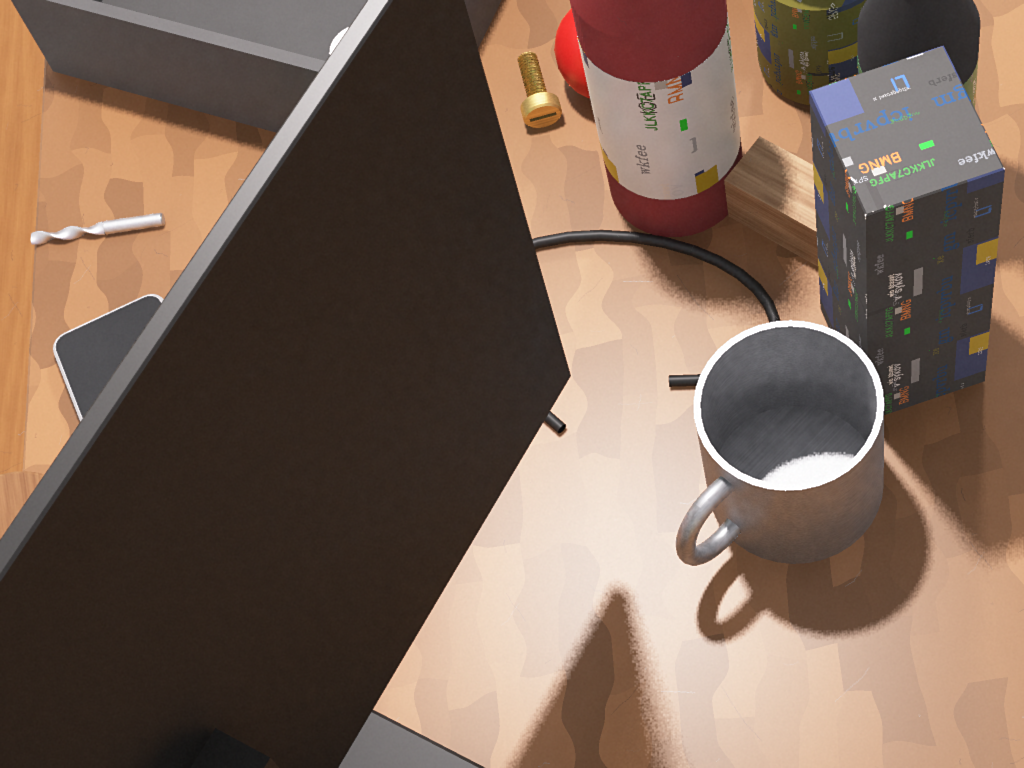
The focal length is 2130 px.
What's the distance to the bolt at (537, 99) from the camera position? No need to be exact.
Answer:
48 in.
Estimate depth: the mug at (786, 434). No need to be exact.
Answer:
44 in.
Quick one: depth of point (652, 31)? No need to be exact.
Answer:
40 in.
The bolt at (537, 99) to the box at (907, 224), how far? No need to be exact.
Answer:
13 in.
